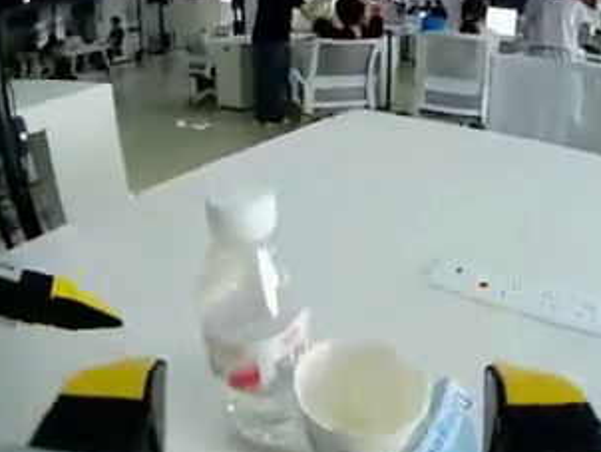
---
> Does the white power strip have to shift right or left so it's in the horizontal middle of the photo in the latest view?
left
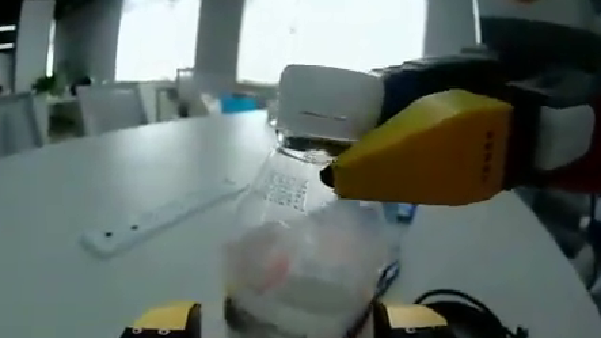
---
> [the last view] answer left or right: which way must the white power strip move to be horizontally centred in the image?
right
